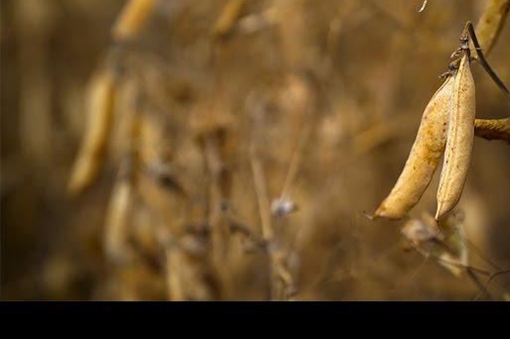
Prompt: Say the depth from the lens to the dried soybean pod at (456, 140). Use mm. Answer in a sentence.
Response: The camera is 348 millimeters from the dried soybean pod at (456, 140).

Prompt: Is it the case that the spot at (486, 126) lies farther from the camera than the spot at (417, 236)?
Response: Nope.

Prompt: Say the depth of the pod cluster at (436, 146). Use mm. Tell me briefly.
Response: Approximately 364 millimeters.

